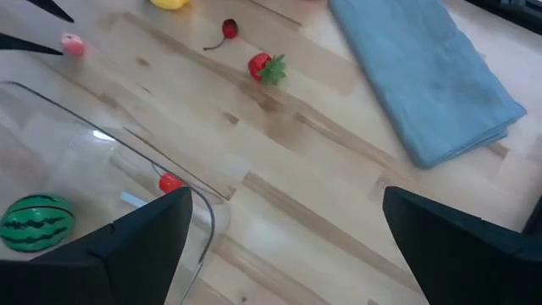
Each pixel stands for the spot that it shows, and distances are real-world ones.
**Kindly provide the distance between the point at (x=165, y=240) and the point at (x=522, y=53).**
42.6 cm

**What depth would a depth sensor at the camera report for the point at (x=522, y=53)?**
31.9 cm

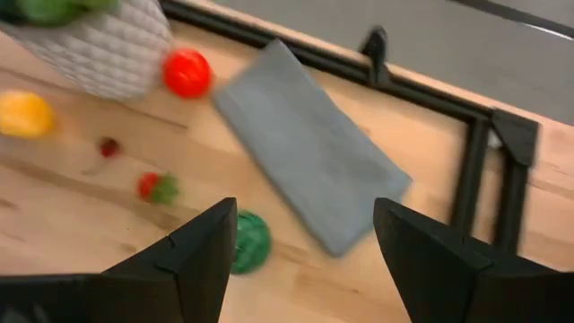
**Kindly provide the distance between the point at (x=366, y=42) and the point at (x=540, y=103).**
147.9 cm

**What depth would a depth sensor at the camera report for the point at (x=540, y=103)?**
136.6 cm

